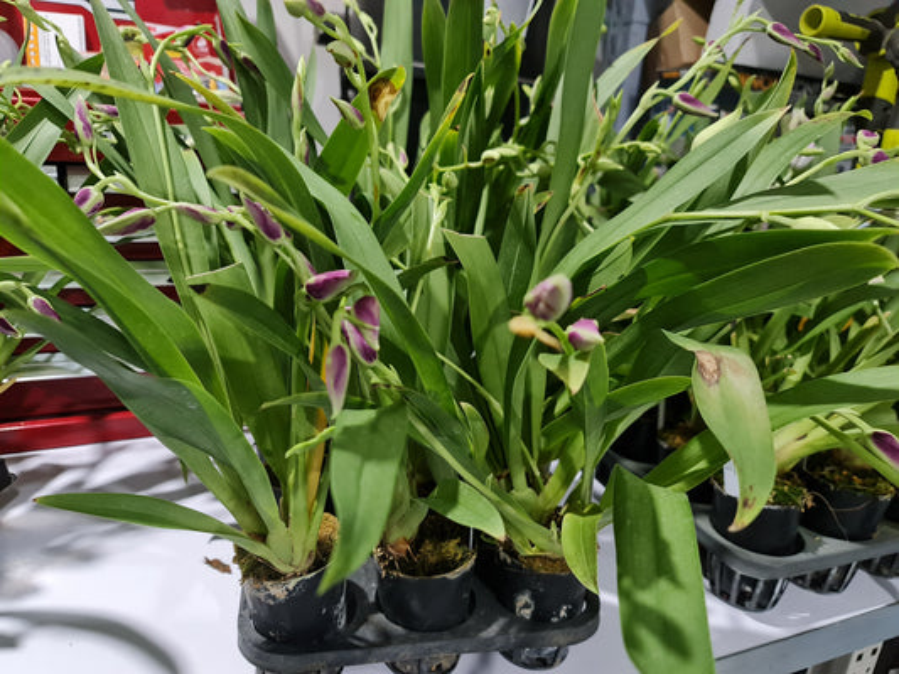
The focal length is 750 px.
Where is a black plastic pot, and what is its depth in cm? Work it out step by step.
Location: (532, 600)
Endpoints: (496, 546), (567, 654)
Apparent span = sqrt((567 - 496)**2 + (654 - 546)**2) = 129 px
True span ~ 9.2 cm
Distance = focal length * true span / apparent span = 750 * 9.2 / 129 = 53.5 cm
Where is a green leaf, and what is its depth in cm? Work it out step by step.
Location: (156, 516)
Endpoints: (34, 499), (287, 570)
Apparent span = sqrt((287 - 34)**2 + (570 - 499)**2) = 263 px
True span ~ 16.8 cm
Distance = focal length * true span / apparent span = 750 * 16.8 / 263 = 47.9 cm
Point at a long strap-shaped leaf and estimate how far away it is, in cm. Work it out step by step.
Location: (176, 422)
Endpoints: (10, 310), (287, 550)
Apparent span = sqrt((287 - 10)**2 + (550 - 310)**2) = 367 px
True span ~ 21.1 cm
Distance = focal length * true span / apparent span = 750 * 21.1 / 367 = 43.1 cm
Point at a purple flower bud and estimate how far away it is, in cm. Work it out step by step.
Location: (336, 376)
Endpoints: (333, 417), (338, 344)
Apparent span = sqrt((338 - 333)**2 + (417 - 344)**2) = 73 px
True span ~ 3.5 cm
Distance = focal length * true span / apparent span = 750 * 3.5 / 73 = 36.0 cm
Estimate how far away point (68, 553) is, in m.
0.661
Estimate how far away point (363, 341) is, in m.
0.373
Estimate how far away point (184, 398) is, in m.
0.417
